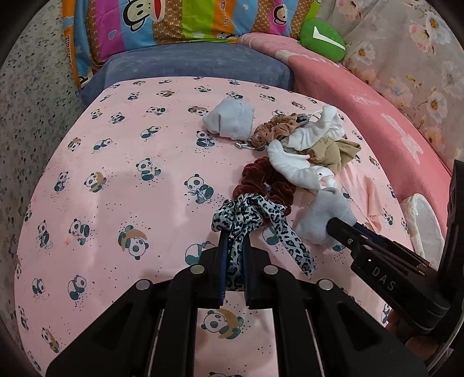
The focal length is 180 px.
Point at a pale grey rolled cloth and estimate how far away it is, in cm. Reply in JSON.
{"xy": [232, 119], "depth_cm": 21.7}
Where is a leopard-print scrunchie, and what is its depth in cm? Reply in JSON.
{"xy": [246, 217], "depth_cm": 12.0}
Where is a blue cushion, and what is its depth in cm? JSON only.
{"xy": [188, 63], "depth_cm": 42.2}
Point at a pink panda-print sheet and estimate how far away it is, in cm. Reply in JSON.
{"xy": [115, 173], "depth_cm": 18.5}
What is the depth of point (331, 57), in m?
0.812
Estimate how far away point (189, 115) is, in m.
0.264
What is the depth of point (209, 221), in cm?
17.7
